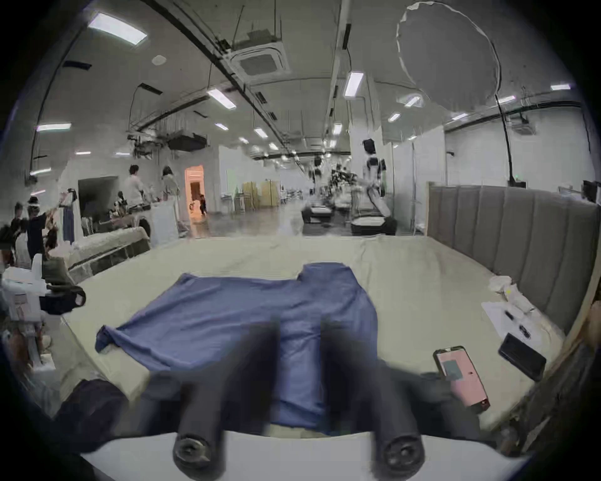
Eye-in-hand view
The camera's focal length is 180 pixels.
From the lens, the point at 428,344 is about 26 centimetres away.
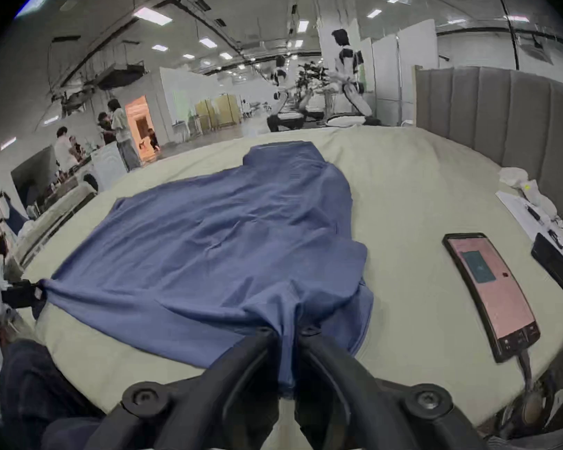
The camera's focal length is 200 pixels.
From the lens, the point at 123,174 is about 236 centimetres away.
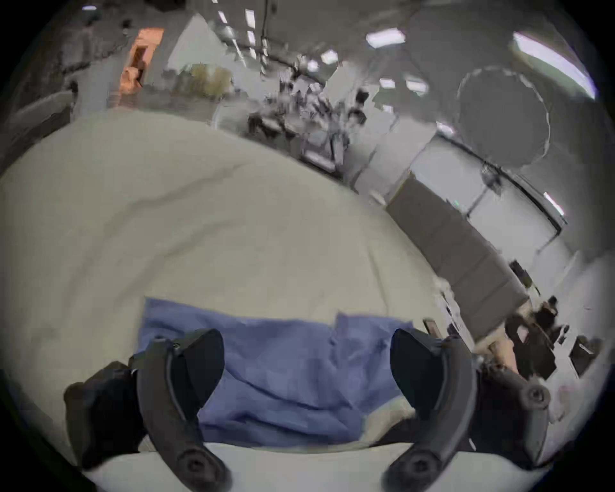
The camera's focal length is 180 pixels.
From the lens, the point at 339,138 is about 231 centimetres away.
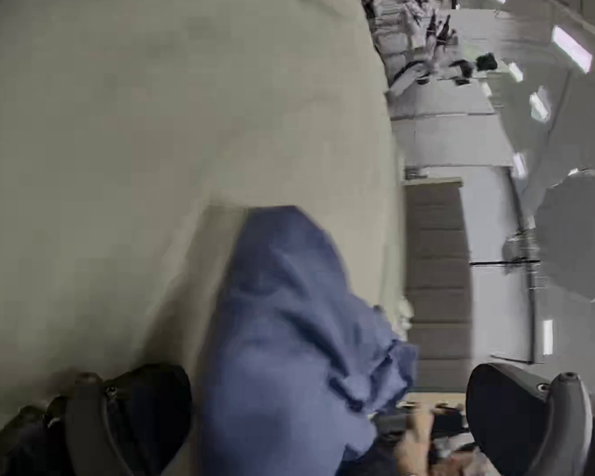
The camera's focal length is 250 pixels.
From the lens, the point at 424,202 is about 127 centimetres away.
